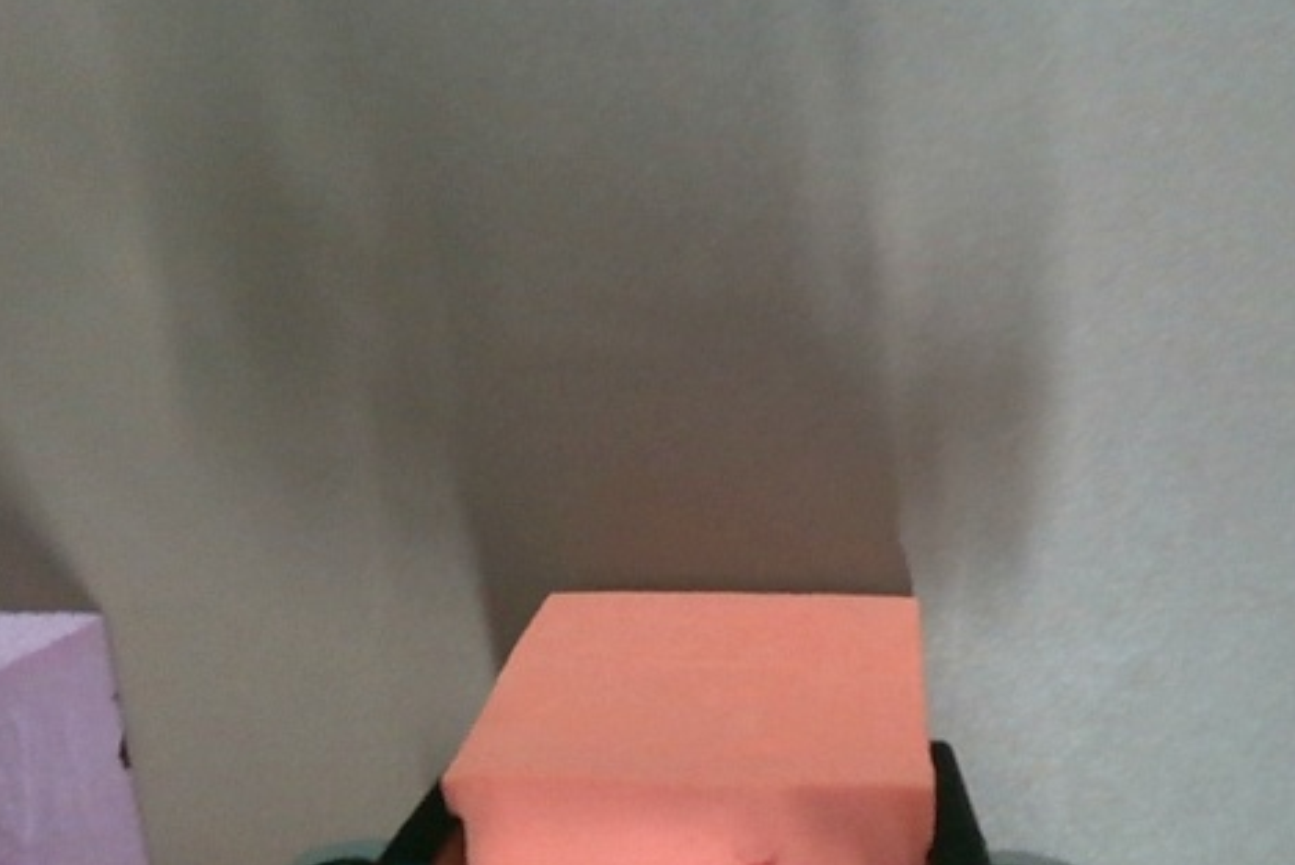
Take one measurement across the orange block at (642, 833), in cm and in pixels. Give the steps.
True size ≈ 5.4 cm
Edge pixels: (470, 833), (929, 833)
Size in pixels = 929 - 470 = 459 px
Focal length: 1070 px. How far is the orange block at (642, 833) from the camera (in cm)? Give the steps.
Depth = focal length × true size / size in pixels = 1070 × 5.4 / 459 = 12.6 cm
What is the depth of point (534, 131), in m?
0.169
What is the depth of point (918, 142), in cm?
16.4
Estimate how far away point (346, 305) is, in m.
0.178
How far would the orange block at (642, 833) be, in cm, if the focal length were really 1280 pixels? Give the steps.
Depth = focal length × true size / size in pixels = 1280 × 5.4 / 459 = 15.1 cm
